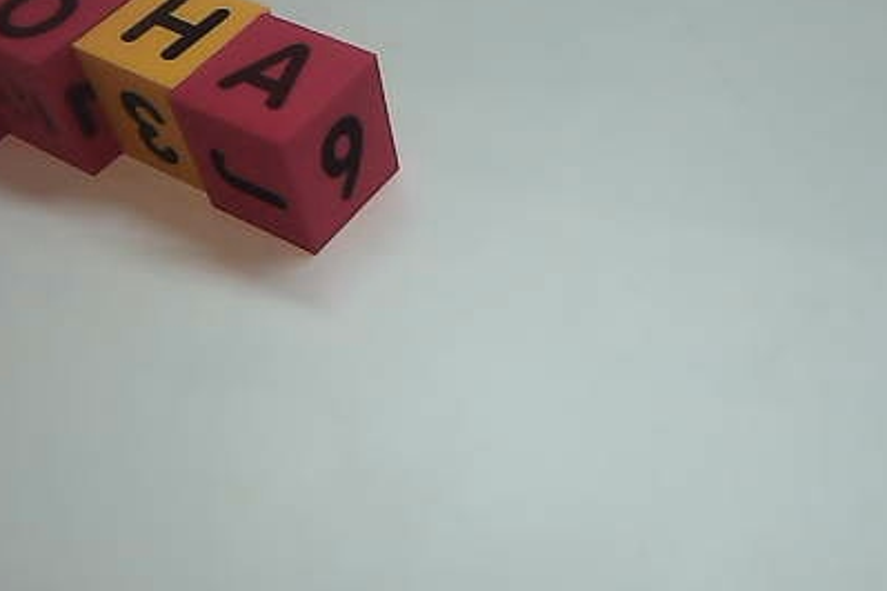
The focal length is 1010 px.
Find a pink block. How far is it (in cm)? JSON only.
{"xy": [283, 118], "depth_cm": 32.2}
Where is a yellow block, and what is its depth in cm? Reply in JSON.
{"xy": [185, 18], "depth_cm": 35.8}
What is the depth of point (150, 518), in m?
0.299
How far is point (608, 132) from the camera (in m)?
0.382
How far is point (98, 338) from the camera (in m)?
0.341
